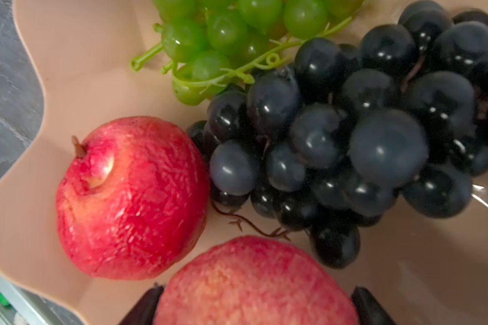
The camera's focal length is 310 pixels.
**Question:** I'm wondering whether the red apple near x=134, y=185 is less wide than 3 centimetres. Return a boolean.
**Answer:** False

